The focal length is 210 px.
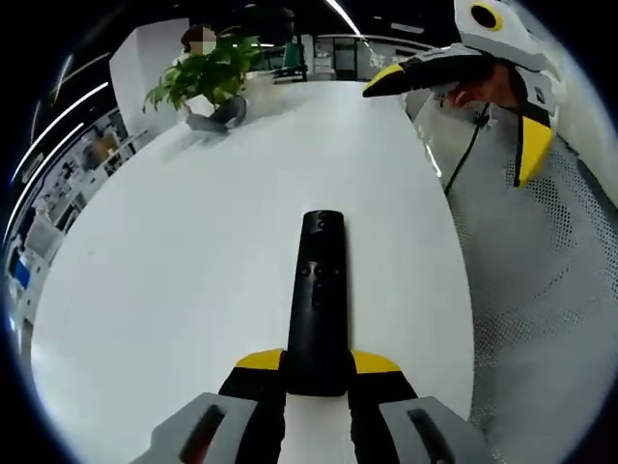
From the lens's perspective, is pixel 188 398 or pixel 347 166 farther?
pixel 347 166

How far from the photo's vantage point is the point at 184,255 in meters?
0.190

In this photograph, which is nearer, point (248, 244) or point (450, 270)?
point (450, 270)

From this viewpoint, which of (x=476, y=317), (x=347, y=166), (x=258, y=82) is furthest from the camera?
(x=258, y=82)

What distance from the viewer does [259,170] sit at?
27.8cm

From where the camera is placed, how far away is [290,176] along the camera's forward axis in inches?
10.23

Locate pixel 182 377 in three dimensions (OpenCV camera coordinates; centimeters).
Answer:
(-11.3, 10.7, 11.4)

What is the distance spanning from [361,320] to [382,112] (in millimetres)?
547

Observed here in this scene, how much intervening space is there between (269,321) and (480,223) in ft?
0.761

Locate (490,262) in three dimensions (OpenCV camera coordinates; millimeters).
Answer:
(169, 15, 150)

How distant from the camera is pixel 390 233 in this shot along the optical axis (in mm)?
191

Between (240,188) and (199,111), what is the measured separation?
1.513 feet

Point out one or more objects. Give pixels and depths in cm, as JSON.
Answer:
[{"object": "remote control", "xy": [317, 300], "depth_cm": 12.4}]

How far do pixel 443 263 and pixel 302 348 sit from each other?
0.145 m

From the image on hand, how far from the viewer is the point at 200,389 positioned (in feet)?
0.360

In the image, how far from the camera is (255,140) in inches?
14.02

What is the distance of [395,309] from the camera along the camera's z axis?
0.145 metres

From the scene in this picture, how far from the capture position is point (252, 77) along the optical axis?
0.385 metres
